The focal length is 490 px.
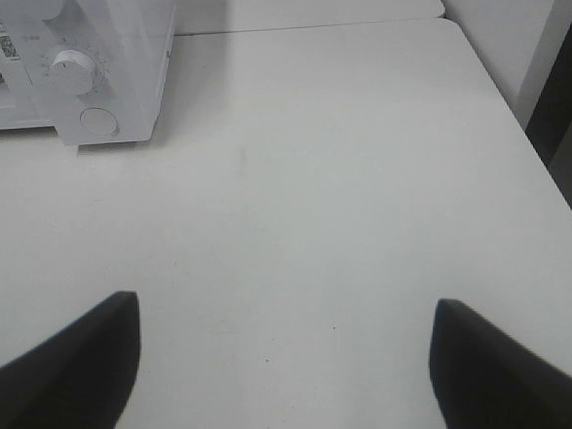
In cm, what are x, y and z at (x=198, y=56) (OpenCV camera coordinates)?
(-11.7, -21.2, 64.9)

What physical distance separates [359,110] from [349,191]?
12.9 centimetres

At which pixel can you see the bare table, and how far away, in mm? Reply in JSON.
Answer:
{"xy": [320, 162], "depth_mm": 506}

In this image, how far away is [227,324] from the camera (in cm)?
39.0

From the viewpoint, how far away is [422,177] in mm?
484

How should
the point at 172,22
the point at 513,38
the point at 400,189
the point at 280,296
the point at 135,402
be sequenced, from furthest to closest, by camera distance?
the point at 172,22, the point at 513,38, the point at 400,189, the point at 280,296, the point at 135,402

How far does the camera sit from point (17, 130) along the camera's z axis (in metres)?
0.566

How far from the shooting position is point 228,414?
0.345 meters

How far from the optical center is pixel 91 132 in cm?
50.6

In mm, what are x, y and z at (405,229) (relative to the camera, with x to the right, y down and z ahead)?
(109, 14, 442)

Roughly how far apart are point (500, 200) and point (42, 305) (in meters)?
0.416

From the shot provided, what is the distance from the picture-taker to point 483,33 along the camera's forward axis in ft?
2.037

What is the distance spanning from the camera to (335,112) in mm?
558

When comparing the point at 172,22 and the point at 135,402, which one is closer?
the point at 135,402

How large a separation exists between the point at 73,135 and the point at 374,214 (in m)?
0.318

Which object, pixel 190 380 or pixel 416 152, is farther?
pixel 416 152

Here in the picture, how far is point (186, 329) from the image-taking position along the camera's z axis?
38.9cm

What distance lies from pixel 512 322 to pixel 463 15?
0.468 meters
